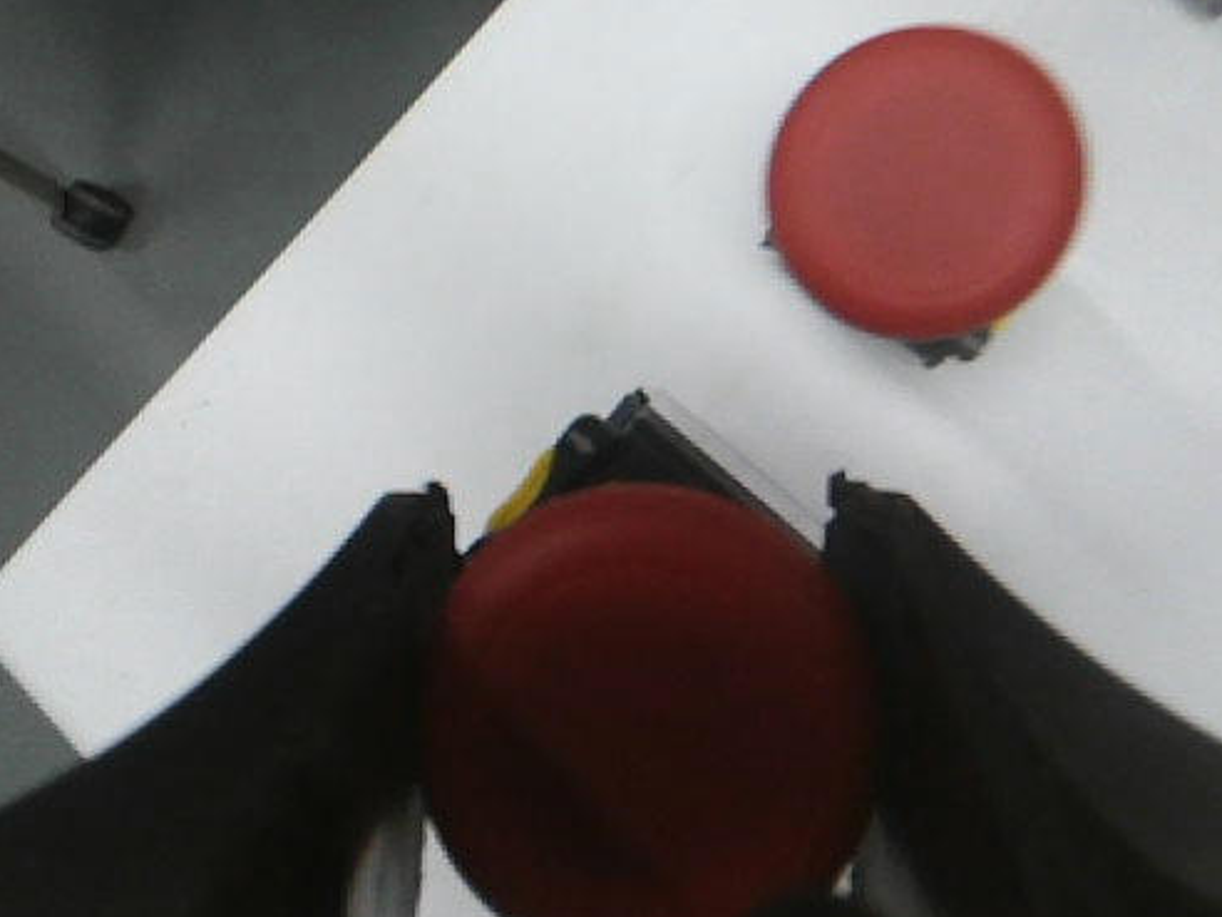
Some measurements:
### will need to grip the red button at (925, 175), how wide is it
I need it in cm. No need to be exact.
4 centimetres

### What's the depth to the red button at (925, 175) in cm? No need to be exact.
15 centimetres

